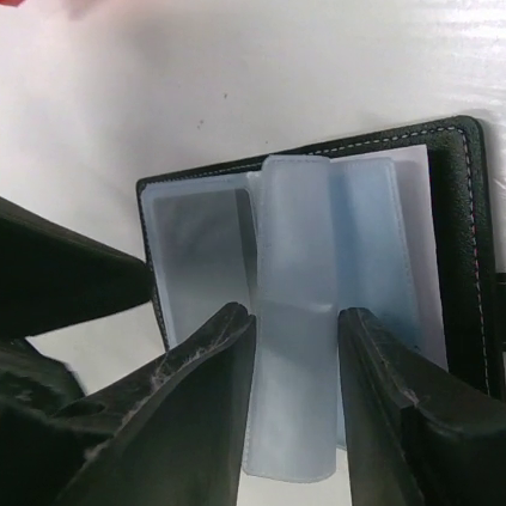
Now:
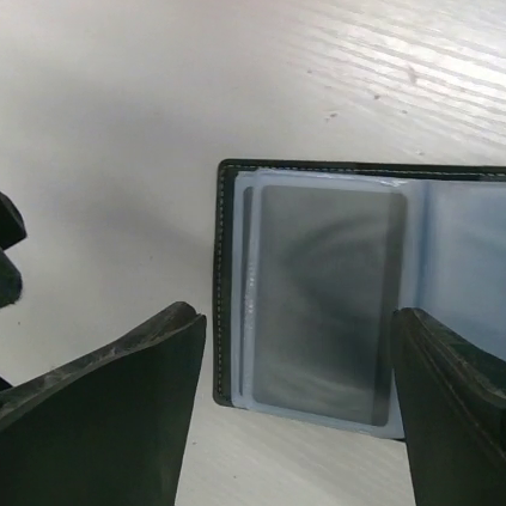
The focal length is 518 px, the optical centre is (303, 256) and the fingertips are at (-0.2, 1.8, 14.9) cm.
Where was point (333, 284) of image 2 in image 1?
[212, 282]
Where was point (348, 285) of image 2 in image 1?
[223, 281]
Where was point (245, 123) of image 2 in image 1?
[152, 144]
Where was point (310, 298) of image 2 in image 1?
[200, 298]
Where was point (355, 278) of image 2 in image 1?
[226, 274]
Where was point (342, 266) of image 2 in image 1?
[215, 264]
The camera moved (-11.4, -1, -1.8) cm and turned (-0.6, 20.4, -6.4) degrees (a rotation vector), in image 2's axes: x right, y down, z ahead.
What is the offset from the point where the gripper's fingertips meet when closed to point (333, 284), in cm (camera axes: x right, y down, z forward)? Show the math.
Match in image 1: (212, 282)
Lens distortion: small
Without the rotation = (212, 282) rotated by (0.6, -20.4, 6.4) degrees = (-3, 257)
Disparity in x = -3 − 333 = -336 px
Pixels from centre = -3 − 303 = -306 px
Depth = (focal length × move right − pixels from centre × move ahead) ÷ disparity = (518 × (-11.4) − (-306) × (-1.8)) ÷ (-336) = (-5905.2 − 550.8) ÷ (-336) = -6456 ÷ (-336) = 19.2 cm
Right of the camera = (x − centre x) × depth ÷ focal length = (333 − 303) × 19.2 ÷ 518 = 1.1 cm
Down from the camera = (y − centre y) × depth ÷ focal length = (284 − 256) × 19.2 ÷ 518 = 1.0 cm
Offset = (right, down, depth) − fingertips = (1.1, 1.0, 19.2) − (-0.2, 1.8, 14.9) = (1.3, -0.8, 4.3) cm
Between the fingers? no
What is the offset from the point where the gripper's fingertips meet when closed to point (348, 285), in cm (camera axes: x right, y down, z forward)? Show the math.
Match in image 1: (223, 281)
Lens distortion: small
Without the rotation = (223, 281) rotated by (0.6, -20.4, 6.4) degrees = (12, 257)
Disparity in x = 12 − 348 = -336 px
Pixels from centre = 12 − 303 = -291 px
Depth = (focal length × move right − pixels from centre × move ahead) ÷ disparity = (518 × (-11.4) − (-291) × (-1.8)) ÷ (-336) = (-5905.2 − 523.8) ÷ (-336) = -6429 ÷ (-336) = 19.1 cm
Right of the camera = (x − centre x) × depth ÷ focal length = (348 − 303) × 19.1 ÷ 518 = 1.7 cm
Down from the camera = (y − centre y) × depth ÷ focal length = (285 − 256) × 19.1 ÷ 518 = 1.1 cm
Offset = (right, down, depth) − fingertips = (1.7, 1.1, 19.1) − (-0.2, 1.8, 14.9) = (1.9, -0.7, 4.2) cm
Between the fingers? no
